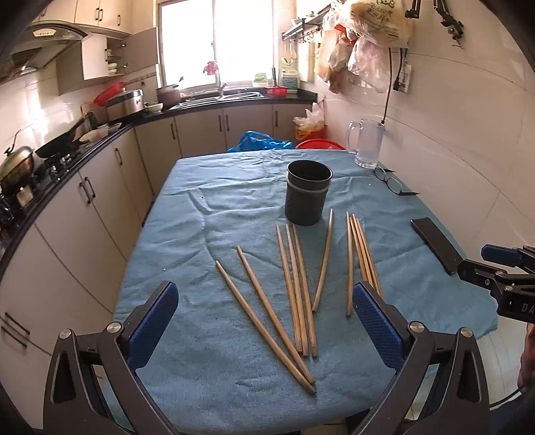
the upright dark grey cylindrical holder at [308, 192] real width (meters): 0.07
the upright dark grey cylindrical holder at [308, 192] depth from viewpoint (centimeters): 33
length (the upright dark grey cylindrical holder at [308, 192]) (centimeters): 12
